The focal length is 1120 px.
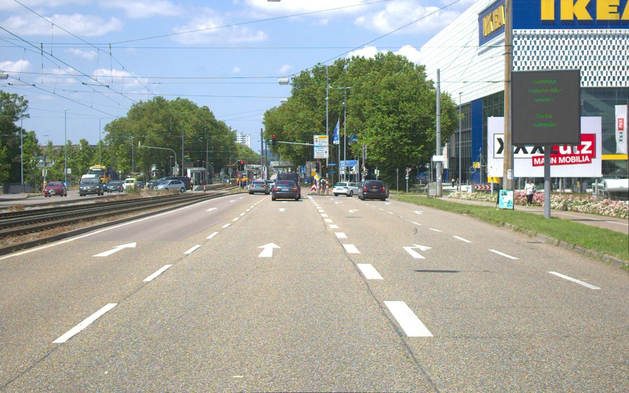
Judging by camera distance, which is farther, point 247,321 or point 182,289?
point 182,289

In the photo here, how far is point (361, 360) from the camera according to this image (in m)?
9.23

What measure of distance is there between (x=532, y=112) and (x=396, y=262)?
22274 mm

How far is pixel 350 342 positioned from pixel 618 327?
3.06 meters

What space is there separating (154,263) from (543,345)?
10.3 metres

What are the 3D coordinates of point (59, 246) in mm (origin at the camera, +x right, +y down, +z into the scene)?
(-5498, 1153, 24368)

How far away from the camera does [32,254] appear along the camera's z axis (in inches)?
848

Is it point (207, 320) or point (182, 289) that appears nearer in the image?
point (207, 320)

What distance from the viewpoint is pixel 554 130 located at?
133ft

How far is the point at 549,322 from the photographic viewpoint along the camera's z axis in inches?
463

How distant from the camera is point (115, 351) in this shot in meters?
9.63

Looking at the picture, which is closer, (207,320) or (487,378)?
(487,378)

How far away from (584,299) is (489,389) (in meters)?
6.59

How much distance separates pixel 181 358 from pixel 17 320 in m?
3.11

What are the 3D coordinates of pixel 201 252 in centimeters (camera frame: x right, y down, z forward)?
(-220, 118, 2226)

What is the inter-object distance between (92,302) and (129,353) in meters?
3.86

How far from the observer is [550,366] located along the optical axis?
9085 millimetres

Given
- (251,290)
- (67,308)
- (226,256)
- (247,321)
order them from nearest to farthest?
(247,321) < (67,308) < (251,290) < (226,256)

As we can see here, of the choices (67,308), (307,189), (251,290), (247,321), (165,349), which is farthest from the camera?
(307,189)

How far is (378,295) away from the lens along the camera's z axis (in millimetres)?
14327

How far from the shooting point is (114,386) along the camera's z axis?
814cm

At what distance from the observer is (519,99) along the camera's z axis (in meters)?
50.6

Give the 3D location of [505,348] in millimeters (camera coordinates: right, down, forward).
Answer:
(1696, 1370, 9891)
